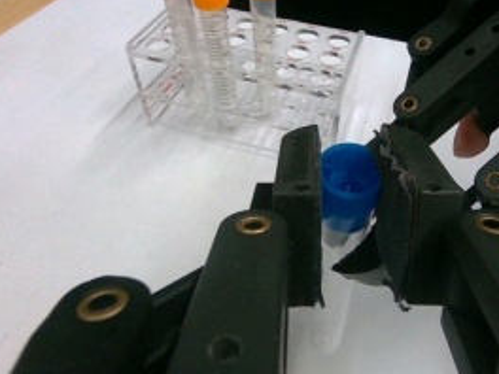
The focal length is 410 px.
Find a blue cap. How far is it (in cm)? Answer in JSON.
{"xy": [350, 172], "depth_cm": 10.1}
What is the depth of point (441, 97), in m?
0.12
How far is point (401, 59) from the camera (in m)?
0.41
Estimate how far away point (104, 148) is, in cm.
31.1
